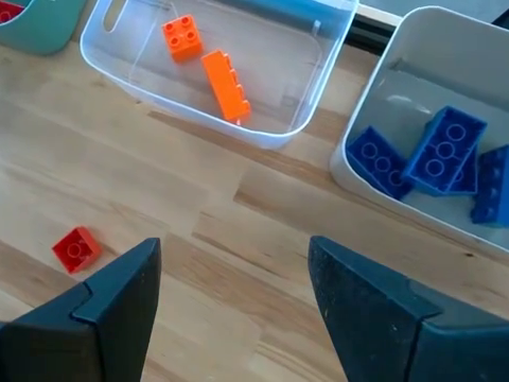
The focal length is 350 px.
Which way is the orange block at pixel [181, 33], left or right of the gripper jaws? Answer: left
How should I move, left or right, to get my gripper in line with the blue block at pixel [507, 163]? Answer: right
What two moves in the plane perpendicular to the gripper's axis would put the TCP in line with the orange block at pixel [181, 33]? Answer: 34 mm left; 83 mm up
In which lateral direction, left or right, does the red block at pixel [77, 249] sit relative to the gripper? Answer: left
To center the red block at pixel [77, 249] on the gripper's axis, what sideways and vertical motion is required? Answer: 134 mm left; 112 mm down
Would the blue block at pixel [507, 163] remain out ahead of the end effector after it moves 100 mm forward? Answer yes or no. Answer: yes
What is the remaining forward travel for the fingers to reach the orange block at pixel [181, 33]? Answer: 267 mm
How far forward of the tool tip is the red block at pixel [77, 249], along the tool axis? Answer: 193 mm
